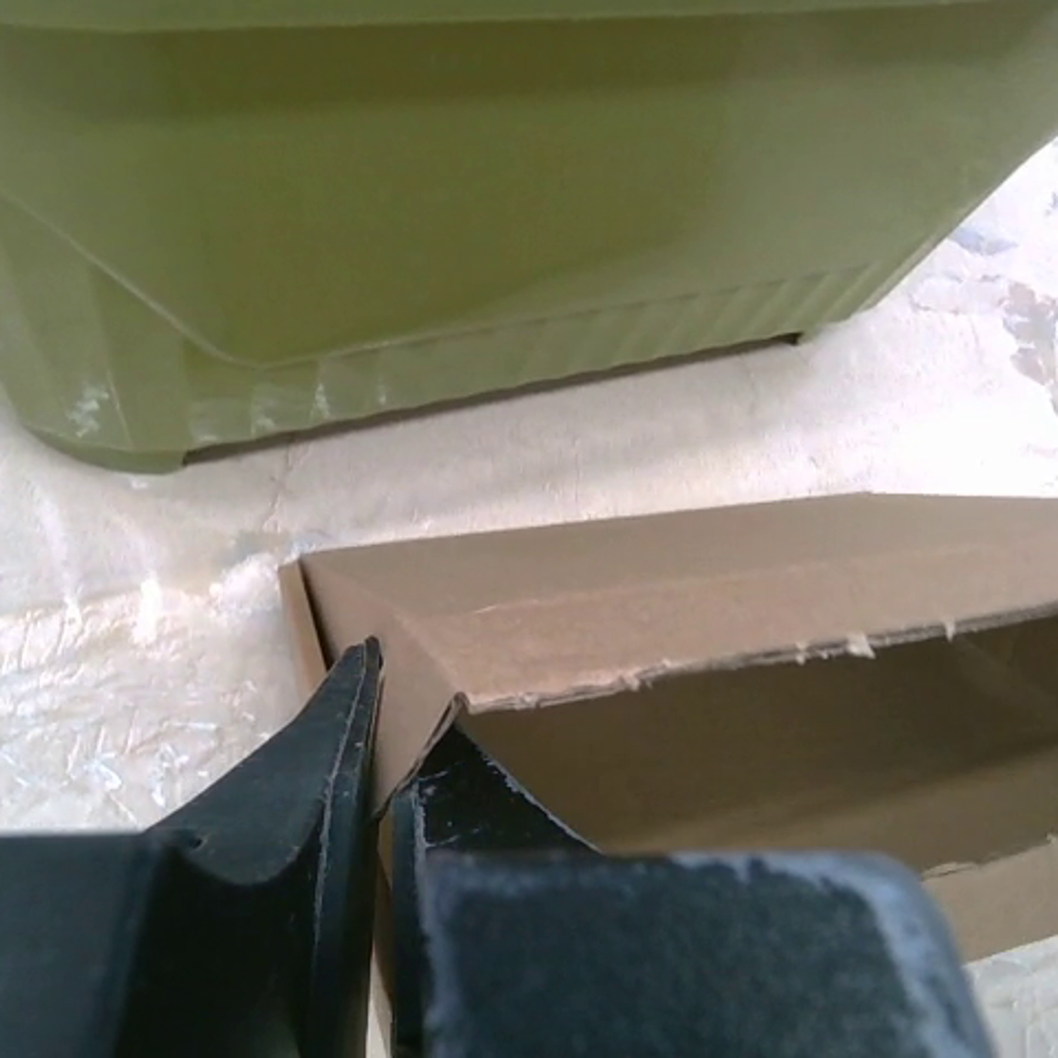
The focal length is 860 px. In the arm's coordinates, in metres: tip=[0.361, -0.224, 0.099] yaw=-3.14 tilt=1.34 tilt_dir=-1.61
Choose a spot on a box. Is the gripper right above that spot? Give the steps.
Box: pixel (386, 199)
Where the gripper would land: (347, 789)
Gap right in the image ≈ -0.007 m (measured parallel to the ground, though from here the point appears right of the landing spot)
Gap up in the image ≈ 0.089 m
Image right, in the arm's axes = (cos(yaw), sin(yaw)) = (cos(-3.14), sin(-3.14)) = (-1.000, -0.002)
Image up, in the arm's axes = (-sin(yaw), cos(yaw)) = (0.002, -1.000)
Move = gap right · image right + gap up · image up = -0.007 · (-1.000, -0.002) + 0.089 · (0.002, -1.000) = (0.007, -0.089) m
Goal = tip + move = (0.361, -0.224) + (0.007, -0.089) = (0.368, -0.313) m
Distance to move = √(0.007² + (-0.089)²) = 0.089 m
Lined up (within 0.02 m)? 0.089 ≥ 0.02, so no
